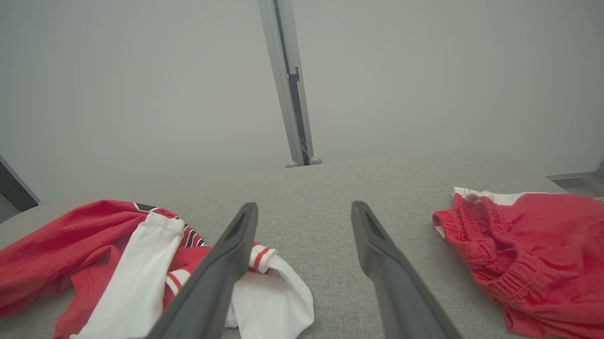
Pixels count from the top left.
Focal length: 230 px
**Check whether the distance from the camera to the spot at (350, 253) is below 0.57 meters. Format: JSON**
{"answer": true}

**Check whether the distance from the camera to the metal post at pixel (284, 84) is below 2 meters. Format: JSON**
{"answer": true}

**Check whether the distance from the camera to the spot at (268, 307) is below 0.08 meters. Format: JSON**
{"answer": false}

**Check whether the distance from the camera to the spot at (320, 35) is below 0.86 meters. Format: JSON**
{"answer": true}

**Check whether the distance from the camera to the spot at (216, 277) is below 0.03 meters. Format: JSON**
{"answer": false}

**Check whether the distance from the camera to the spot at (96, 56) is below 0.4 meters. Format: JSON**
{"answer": false}

